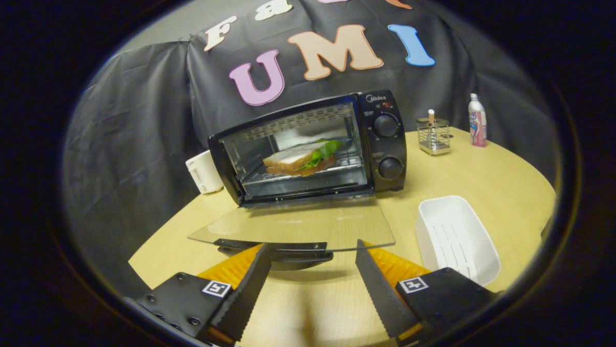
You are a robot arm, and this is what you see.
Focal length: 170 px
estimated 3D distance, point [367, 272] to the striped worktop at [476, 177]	not in view
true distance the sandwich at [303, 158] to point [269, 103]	585 millimetres
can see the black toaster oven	yep
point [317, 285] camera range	162 millimetres
